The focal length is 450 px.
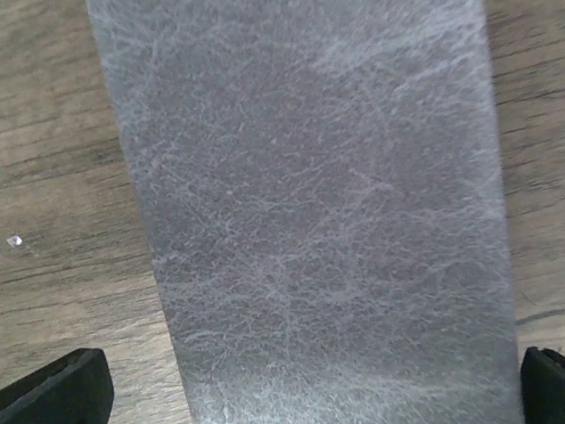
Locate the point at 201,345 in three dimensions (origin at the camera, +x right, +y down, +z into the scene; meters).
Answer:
(-0.016, 0.026, 0.086)

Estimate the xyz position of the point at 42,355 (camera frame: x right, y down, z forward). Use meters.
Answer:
(-0.069, 0.042, 0.131)

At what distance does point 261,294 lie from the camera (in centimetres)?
8.2

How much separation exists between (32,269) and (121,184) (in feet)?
0.121

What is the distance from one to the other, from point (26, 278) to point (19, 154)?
0.035 metres

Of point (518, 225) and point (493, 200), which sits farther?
point (518, 225)

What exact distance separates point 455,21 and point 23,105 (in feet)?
0.348

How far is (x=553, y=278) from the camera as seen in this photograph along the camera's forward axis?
0.109 m

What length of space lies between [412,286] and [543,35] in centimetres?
6.9

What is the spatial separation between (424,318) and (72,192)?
95mm

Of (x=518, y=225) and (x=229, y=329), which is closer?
(x=229, y=329)

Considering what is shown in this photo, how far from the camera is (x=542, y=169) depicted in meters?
0.104

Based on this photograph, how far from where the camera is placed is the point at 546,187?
0.105m

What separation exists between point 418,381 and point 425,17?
6.3 cm

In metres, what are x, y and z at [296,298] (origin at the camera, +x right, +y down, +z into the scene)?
(0.003, 0.016, 0.081)

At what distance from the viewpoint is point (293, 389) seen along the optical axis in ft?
0.279

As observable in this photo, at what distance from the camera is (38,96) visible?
0.383 ft

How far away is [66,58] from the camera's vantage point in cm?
11.4

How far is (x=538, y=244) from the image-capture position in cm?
10.8

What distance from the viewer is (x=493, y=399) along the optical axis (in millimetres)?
80
